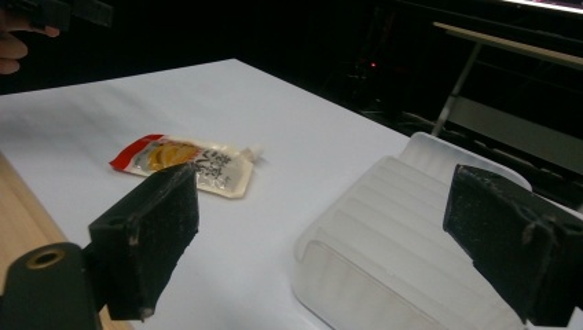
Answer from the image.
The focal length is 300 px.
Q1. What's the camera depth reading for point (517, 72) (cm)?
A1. 165.7 cm

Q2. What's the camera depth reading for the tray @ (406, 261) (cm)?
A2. 26.0 cm

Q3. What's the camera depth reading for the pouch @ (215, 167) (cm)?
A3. 36.1 cm

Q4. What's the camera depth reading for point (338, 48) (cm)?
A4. 164.4 cm

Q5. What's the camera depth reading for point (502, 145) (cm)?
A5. 199.6 cm

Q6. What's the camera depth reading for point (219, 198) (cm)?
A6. 34.4 cm

